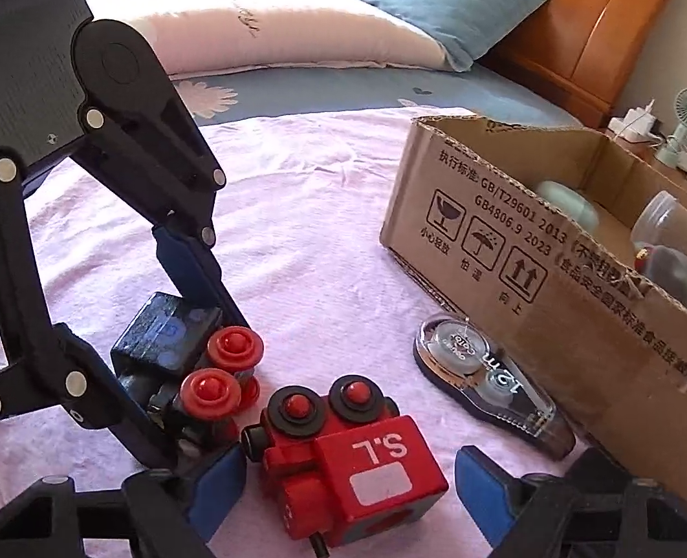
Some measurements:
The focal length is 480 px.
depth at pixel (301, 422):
13.5 cm
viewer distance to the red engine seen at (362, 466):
12.7 cm
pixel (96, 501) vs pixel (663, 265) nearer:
pixel (96, 501)
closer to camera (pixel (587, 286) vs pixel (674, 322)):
pixel (674, 322)
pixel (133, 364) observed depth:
15.1 cm
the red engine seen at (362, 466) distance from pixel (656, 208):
31.4 cm
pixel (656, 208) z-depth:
30.8 cm
